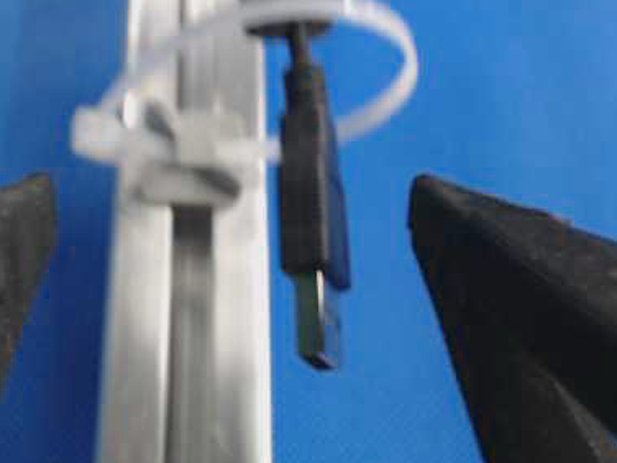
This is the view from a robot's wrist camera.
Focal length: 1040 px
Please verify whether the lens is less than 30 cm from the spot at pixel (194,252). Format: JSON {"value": true}
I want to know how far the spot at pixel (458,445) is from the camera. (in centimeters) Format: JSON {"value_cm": 21.5}
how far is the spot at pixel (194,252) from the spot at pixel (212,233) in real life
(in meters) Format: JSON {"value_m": 0.005}
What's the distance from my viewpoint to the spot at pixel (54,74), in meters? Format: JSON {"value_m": 0.230}
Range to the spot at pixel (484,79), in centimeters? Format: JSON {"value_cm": 26.2}
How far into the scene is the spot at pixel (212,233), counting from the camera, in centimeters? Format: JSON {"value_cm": 19.2}
